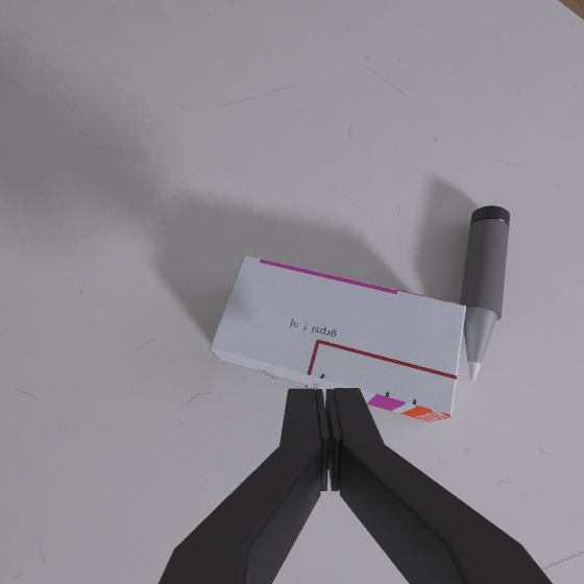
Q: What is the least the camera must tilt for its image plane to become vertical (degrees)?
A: 68
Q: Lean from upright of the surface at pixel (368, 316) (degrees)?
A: 90
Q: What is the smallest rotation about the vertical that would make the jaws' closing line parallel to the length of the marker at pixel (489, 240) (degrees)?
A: 74
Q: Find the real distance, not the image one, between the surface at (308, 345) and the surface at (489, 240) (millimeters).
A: 104
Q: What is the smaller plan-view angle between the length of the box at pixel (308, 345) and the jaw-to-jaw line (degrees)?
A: 17
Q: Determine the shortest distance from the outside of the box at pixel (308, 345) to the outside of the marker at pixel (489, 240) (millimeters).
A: 5
